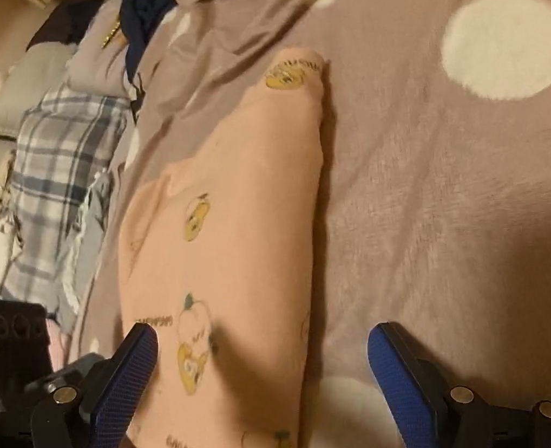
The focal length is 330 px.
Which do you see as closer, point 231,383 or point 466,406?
point 466,406

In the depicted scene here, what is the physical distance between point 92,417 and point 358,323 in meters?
0.090

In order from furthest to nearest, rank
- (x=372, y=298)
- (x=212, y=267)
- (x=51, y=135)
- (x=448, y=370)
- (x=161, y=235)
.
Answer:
(x=51, y=135) > (x=161, y=235) > (x=212, y=267) > (x=372, y=298) > (x=448, y=370)

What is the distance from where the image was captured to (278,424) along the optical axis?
0.106m

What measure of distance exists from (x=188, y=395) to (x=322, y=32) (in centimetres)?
23.7

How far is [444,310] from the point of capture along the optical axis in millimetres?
92

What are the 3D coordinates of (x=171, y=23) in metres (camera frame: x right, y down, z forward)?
(-0.164, -0.326, 0.451)

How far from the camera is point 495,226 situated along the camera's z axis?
89mm

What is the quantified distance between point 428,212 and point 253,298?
2.80 inches

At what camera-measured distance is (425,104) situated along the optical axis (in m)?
0.124

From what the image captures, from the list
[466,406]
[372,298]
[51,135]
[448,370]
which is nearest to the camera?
[466,406]

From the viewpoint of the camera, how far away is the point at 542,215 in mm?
78

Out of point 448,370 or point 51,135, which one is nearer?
point 448,370

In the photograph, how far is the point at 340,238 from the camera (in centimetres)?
13.3

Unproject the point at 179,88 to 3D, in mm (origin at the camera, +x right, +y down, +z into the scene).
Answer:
(-115, -167, 374)

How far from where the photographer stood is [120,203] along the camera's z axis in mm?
431

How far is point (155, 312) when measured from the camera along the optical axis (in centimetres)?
18.6

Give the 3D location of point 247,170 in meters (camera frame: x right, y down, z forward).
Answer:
(-0.012, -0.023, 0.144)

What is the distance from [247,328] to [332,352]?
0.033m

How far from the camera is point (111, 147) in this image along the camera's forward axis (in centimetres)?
71.7

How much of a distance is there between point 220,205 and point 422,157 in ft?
0.290

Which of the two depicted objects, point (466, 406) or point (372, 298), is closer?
point (466, 406)

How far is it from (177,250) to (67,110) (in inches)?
32.98
